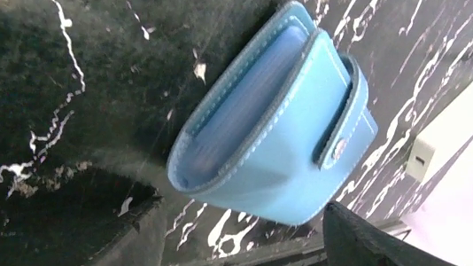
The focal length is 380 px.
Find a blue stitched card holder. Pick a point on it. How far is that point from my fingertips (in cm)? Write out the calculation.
Where the fingertips would meet: at (242, 208), depth ≈ 14.9 cm
Blue stitched card holder: at (279, 130), depth ≈ 12.9 cm
Ahead = object depth − fingertip depth = 12.9 − 14.9 = -2.0 cm
Right of the fingertips ≈ 1.3 cm
Down from the fingertips ≈ -2.9 cm
Total distance = √(ahead² + right² + down²) = √((-2.0)² + 1.3² + (-2.9)²) = 3.8 cm
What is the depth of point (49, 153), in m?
0.105
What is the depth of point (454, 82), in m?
0.332
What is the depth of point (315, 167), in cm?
16.5
